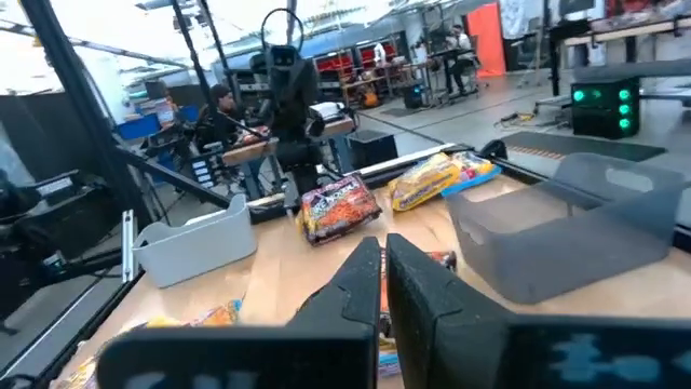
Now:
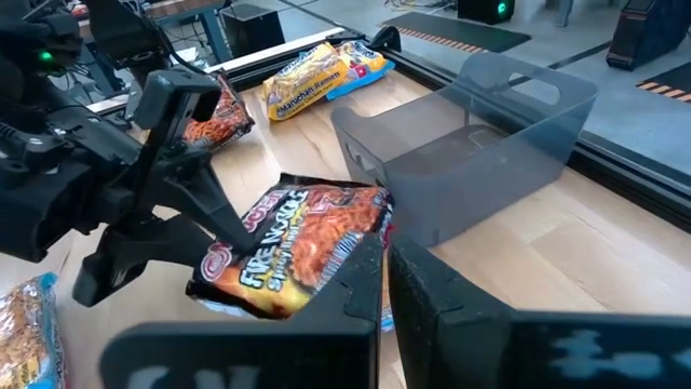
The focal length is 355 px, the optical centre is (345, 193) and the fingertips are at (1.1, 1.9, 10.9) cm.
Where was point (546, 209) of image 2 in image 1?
[653, 282]
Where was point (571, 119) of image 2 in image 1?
[656, 199]
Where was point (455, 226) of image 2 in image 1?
[554, 286]
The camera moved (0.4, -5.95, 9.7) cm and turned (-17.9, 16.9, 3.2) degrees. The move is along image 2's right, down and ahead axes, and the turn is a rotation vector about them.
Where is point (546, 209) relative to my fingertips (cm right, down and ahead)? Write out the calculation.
Match in image 1: (653, 282)
Lens distortion: small
With the camera's turn undone = (653, 282) rotated by (17.9, -16.9, -3.2) degrees = (500, 152)
Parallax in y = 152 − 209 = -57 px
Pixels from centre = 152 − 193 = -41 px
Depth = (focal length × move down − pixels from centre × move ahead) / parallax = (355 × (-5.95) − (-41) × 9.7) / (-57) = (-2112.25 − (-397.7)) / (-57) = -1714.55 / (-57) = 30.1 cm
Right of the camera = (x − centre x) × depth / focal length = (546 − 345) × 30.1 / 355 = 17.0 cm
Down from the camera = (y − centre y) × depth / focal length = (209 − 193) × 30.1 / 355 = 1.4 cm
Offset = (right, down, depth) − fingertips = (17.0, 1.4, 30.1) − (1.1, 1.9, 10.9) = (15.9, -0.5, 19.2) cm
Between the fingers? no
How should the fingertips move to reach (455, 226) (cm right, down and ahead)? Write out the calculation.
Match in image 1: (554, 286)
Lens distortion: small
With the camera's turn undone = (554, 286) rotated by (17.9, -16.9, -3.2) degrees = (428, 161)
Parallax in y = 161 − 226 = -65 px
Pixels from centre = 161 − 193 = -32 px
Depth = (focal length × move down − pixels from centre × move ahead) / parallax = (355 × (-5.95) − (-32) × 9.7) / (-65) = (-2112.25 − (-310.4)) / (-65) = -1801.85 / (-65) = 27.7 cm
Right of the camera = (x − centre x) × depth / focal length = (455 − 345) × 27.7 / 355 = 8.6 cm
Down from the camera = (y − centre y) × depth / focal length = (226 − 193) × 27.7 / 355 = 2.6 cm
Offset = (right, down, depth) − fingertips = (8.6, 2.6, 27.7) − (1.1, 1.9, 10.9) = (7.5, 0.7, 16.8) cm
Between the fingers? no
